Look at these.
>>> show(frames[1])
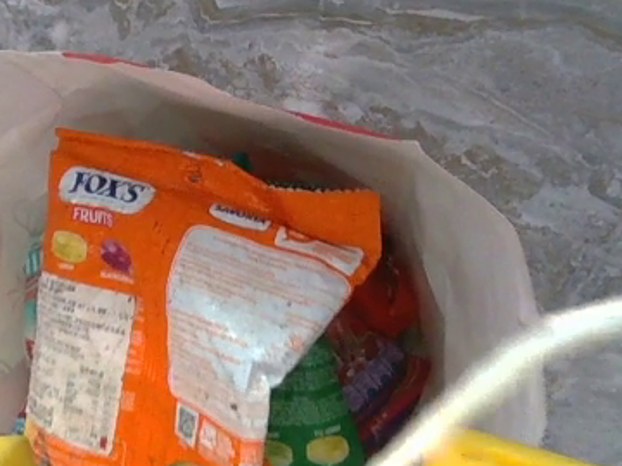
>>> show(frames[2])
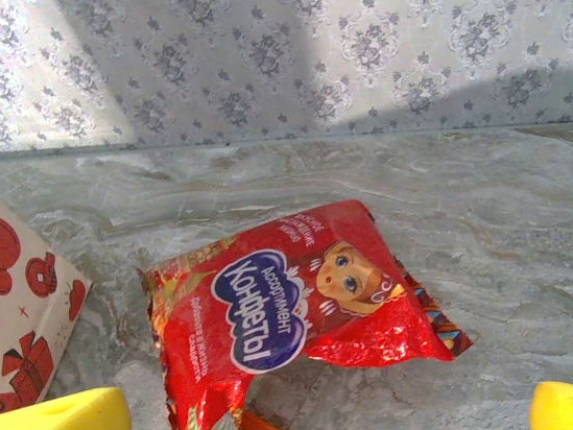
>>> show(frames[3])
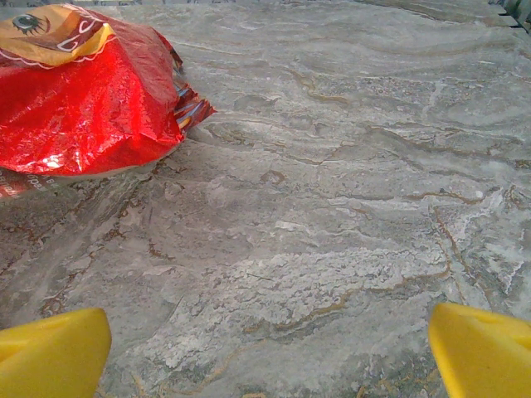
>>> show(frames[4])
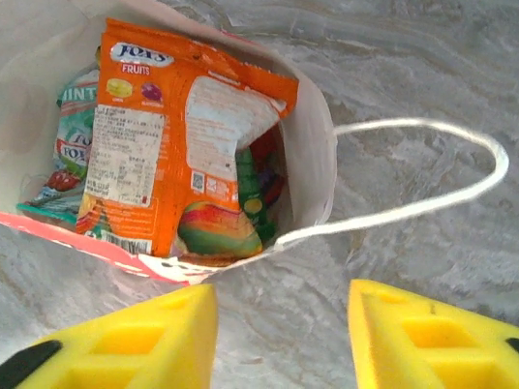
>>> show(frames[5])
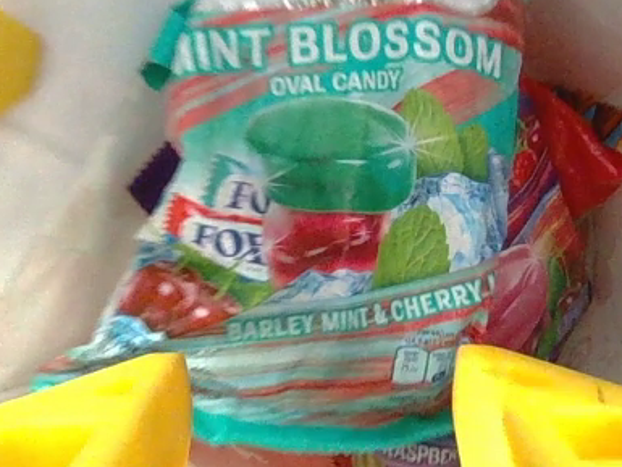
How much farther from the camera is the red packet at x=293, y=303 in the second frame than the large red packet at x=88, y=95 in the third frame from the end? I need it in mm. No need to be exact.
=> 155
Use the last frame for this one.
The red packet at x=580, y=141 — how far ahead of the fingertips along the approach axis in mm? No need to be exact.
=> 122
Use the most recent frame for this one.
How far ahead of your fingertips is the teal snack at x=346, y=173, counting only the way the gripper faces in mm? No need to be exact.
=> 75
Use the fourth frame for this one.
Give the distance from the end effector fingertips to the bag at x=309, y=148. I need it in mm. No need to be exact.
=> 151
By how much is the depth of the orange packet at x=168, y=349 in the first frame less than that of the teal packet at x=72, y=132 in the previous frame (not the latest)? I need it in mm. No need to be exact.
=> 61
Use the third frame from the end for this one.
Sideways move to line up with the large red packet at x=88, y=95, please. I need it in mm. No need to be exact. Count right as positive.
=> -68
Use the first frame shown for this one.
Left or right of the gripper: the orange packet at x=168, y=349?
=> left
